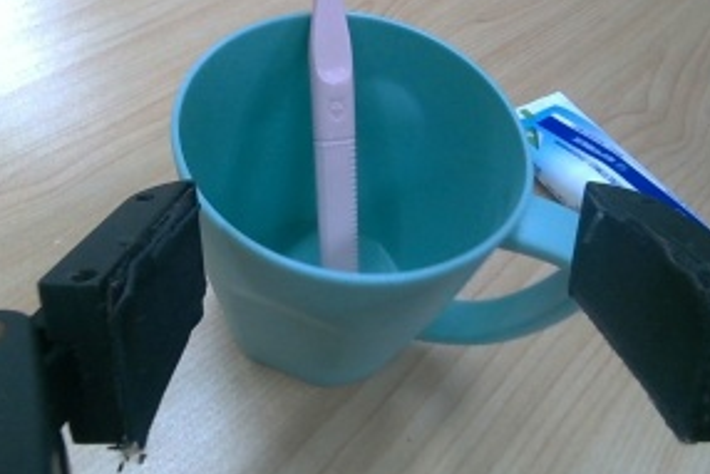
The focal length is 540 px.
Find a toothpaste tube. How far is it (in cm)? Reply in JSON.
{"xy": [579, 157], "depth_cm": 25.3}
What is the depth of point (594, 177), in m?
0.24
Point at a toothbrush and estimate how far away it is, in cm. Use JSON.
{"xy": [331, 68], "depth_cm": 14.9}
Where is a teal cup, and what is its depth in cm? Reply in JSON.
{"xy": [321, 321], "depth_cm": 12.9}
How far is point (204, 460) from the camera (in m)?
0.18
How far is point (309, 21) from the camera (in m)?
0.15
